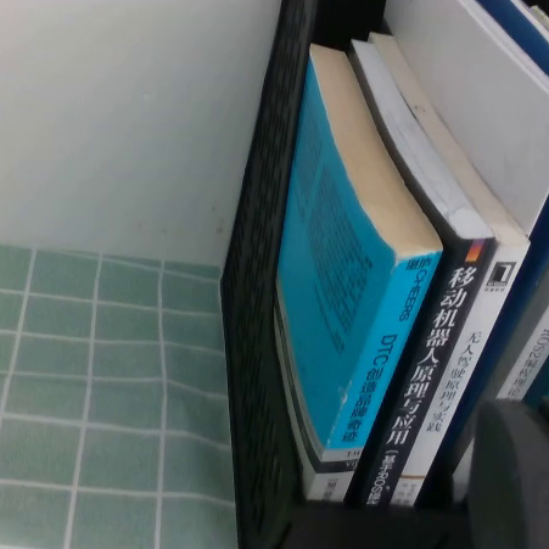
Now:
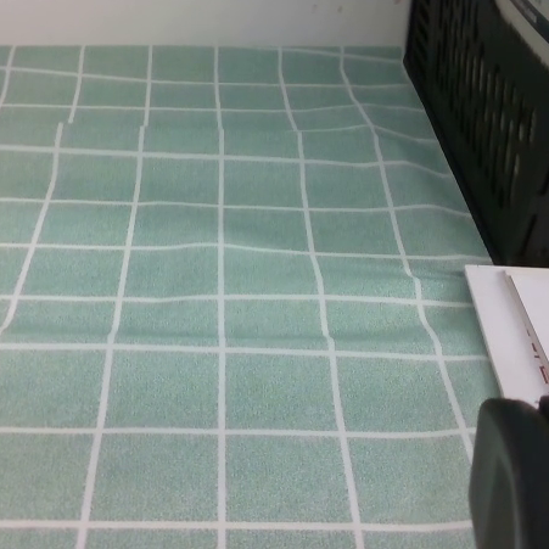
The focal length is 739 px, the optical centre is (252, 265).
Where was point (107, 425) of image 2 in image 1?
out of view
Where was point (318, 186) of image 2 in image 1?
[94, 456]
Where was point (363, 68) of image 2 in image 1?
[179, 289]
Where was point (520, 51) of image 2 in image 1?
[280, 400]
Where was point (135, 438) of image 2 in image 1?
out of view
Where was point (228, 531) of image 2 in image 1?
out of view
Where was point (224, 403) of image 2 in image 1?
out of view
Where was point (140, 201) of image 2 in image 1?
out of view
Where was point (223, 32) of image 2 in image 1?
[44, 236]
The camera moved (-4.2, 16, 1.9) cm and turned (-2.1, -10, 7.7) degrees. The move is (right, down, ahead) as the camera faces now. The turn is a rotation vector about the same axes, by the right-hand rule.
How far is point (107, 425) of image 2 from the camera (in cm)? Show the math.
In image 1: out of view, so can't triangulate
Depth by eye: about 31.1 cm
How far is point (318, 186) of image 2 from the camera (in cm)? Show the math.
In image 1: (94, 456)
Lens distortion: small
Corrected for the turn = (94, 456) rotated by (2.1, 10, -7.7) degrees = (250, 434)
Parallax in y = 434 - 186 = 248 px
Pixels from centre = 434 - 265 = 169 px
Depth = (focal length * move down - pixels from centre * move ahead) / parallax = (739 * 16 - 169 * 1.9) / 248 = (11824 - 321.1) / 248 = 11502.9 / 248 = 46.4 cm
